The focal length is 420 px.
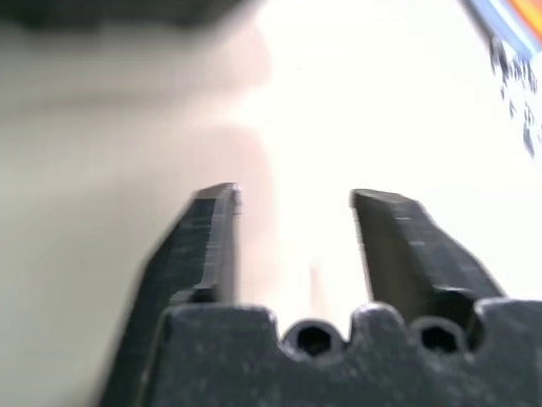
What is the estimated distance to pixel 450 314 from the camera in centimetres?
6.6

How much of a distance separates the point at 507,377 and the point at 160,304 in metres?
0.046

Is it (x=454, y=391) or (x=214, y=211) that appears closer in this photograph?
(x=454, y=391)

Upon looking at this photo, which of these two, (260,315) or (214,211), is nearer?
(260,315)

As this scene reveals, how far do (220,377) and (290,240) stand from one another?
83mm

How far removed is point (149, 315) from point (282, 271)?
2.55 inches

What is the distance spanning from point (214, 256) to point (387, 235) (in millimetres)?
36

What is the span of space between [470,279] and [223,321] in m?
0.040

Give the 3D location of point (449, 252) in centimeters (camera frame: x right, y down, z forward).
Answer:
(3.1, 0.8, 7.1)

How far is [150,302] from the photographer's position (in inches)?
2.47

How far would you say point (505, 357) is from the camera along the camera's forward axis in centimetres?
5.1

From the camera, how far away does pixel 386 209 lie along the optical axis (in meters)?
0.086

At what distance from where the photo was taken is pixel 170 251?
0.234 feet

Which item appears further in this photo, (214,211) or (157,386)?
(214,211)

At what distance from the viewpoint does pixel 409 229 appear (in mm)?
77

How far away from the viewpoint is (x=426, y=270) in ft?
0.223

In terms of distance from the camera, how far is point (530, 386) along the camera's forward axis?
1.89 inches

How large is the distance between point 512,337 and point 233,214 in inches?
2.23

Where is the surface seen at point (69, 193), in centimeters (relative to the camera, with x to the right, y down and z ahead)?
(-4.7, -0.2, 9.6)

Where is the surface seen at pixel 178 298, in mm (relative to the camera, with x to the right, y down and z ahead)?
(-14, 14, 62)

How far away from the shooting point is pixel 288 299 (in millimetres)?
119
